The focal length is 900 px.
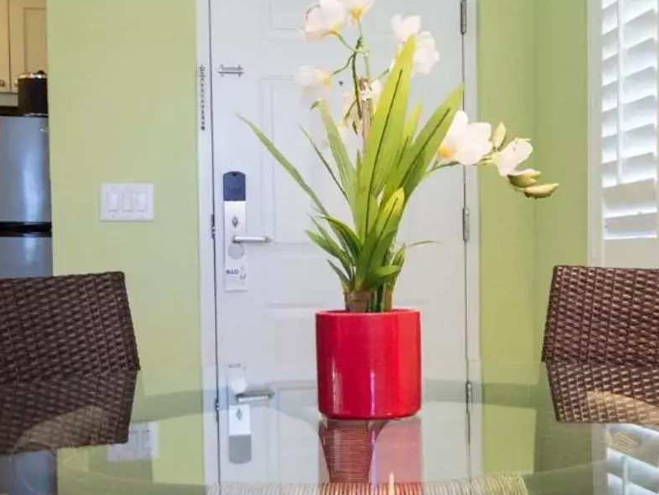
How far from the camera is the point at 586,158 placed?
2.81 meters

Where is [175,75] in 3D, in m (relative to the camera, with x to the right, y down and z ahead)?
(-0.49, -0.54, 2.86)

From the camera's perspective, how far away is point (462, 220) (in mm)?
3129

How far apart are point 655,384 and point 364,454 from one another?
62cm

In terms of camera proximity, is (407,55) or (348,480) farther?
(407,55)

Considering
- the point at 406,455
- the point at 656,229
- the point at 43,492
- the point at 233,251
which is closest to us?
the point at 43,492

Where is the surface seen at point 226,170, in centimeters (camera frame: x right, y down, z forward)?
(-34, -24, 290)

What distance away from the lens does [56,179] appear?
2719 millimetres

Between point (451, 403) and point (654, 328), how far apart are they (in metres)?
0.54

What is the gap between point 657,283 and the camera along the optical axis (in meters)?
1.64

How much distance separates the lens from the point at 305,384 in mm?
1455

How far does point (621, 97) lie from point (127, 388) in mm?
1770

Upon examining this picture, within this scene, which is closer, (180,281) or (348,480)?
(348,480)

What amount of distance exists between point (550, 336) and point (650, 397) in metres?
0.48

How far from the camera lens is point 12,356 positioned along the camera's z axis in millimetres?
1497

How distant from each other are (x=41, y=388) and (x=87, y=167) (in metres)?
1.49

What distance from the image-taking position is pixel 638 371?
1.48m

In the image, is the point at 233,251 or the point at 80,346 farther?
the point at 233,251

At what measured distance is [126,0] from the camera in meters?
2.83

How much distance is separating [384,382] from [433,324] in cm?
203

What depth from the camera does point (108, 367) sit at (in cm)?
162

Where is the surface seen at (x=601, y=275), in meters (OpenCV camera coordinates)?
(0.51, 0.06, 1.72)

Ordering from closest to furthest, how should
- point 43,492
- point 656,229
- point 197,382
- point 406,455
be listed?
point 43,492 < point 406,455 < point 197,382 < point 656,229
